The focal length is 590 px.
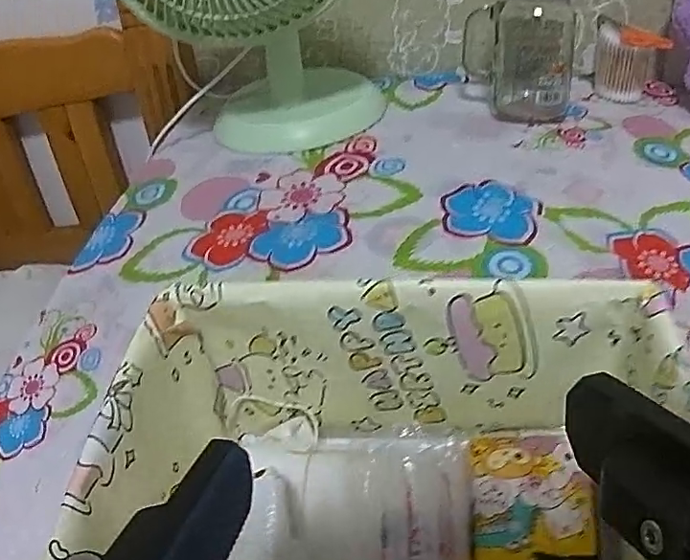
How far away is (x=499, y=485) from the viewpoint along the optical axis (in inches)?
8.35

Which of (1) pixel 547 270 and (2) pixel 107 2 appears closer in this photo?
(1) pixel 547 270

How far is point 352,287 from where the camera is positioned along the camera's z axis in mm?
218

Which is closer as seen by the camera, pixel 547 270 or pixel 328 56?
pixel 547 270

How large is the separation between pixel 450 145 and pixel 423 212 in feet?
0.361

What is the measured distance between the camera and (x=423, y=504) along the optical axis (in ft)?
0.653

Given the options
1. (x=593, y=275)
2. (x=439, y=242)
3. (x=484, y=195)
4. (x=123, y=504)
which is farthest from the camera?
(x=484, y=195)

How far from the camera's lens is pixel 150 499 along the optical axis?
194mm

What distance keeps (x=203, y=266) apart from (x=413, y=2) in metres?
0.394

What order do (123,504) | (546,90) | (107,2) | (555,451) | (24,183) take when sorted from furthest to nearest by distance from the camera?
(24,183)
(107,2)
(546,90)
(555,451)
(123,504)

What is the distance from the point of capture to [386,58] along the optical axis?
64.9 cm

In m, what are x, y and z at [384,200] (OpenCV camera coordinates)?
(0.030, -0.060, 0.446)

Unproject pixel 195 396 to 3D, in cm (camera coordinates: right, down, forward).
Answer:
(-6.3, 4.7, 23.6)

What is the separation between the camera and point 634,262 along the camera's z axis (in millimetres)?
357

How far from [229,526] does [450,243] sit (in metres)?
0.314

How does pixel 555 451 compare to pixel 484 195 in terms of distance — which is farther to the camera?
pixel 484 195

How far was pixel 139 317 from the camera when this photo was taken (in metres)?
0.376

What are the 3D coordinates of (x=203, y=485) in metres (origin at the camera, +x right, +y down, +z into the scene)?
(-0.027, 0.037, 0.101)

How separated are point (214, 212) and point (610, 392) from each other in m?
0.410

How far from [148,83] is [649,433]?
685mm

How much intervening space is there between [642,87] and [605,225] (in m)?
0.265

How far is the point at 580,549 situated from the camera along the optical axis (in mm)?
189

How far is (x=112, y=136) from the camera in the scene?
28.96 inches
